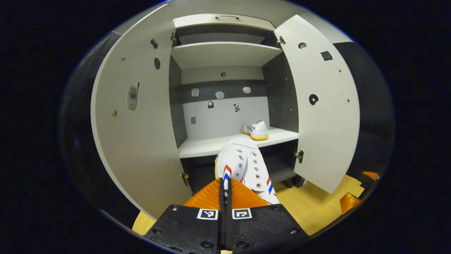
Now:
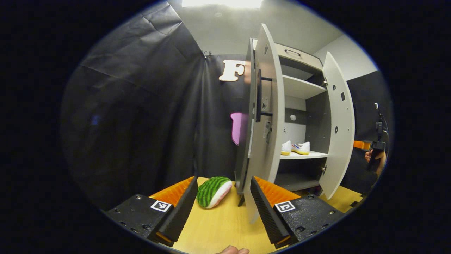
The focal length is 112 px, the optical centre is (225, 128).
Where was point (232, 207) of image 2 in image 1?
hidden
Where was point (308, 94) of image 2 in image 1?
[262, 59]
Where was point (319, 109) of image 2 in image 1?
[280, 75]
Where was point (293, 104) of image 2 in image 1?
[243, 74]
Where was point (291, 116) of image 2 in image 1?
[244, 89]
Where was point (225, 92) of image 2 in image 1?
hidden
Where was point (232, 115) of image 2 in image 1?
hidden
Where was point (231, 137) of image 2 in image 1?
hidden
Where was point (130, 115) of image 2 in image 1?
out of view
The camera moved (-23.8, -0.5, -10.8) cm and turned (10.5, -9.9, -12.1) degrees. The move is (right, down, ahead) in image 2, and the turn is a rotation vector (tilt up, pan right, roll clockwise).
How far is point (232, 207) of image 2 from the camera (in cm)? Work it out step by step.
In image 1: hidden, so can't triangulate
Estimated depth ≈ 45.2 cm
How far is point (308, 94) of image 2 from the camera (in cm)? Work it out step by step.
In image 1: (262, 59)
Lens distortion: too large to triangulate
Estimated depth ≈ 63.0 cm
